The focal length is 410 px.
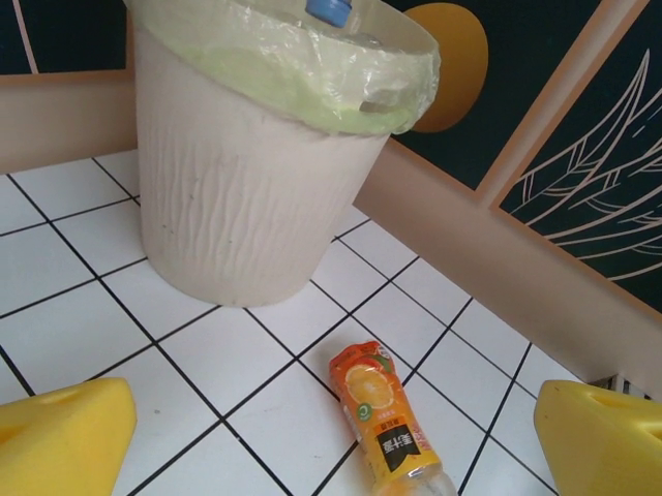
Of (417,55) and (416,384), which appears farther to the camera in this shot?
(416,384)

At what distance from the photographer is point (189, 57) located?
266 mm

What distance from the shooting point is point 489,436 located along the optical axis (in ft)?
1.44

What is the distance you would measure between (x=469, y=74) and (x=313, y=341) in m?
0.42

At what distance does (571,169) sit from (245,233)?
1.438 ft

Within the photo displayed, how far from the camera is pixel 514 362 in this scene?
53.8 cm

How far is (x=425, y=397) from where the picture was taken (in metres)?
0.45

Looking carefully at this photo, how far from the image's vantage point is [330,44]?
0.834ft

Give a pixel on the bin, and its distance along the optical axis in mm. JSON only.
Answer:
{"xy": [237, 187], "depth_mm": 333}

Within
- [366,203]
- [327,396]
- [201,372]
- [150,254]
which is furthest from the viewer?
[366,203]

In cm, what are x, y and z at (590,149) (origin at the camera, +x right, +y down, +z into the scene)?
(33.2, -12.9, 51.5)

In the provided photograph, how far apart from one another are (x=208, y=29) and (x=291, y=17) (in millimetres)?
214

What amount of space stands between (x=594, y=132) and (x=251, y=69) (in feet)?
1.49

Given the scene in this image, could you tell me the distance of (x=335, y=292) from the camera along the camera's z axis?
1.714 feet

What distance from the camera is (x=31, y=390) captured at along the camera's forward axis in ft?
1.08

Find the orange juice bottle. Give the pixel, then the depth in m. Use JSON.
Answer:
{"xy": [387, 424], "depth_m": 0.348}

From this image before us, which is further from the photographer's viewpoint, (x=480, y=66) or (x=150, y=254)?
(x=480, y=66)

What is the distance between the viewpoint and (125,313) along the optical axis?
15.90 inches

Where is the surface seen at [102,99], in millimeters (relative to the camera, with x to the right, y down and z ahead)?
(-299, -199, 536)
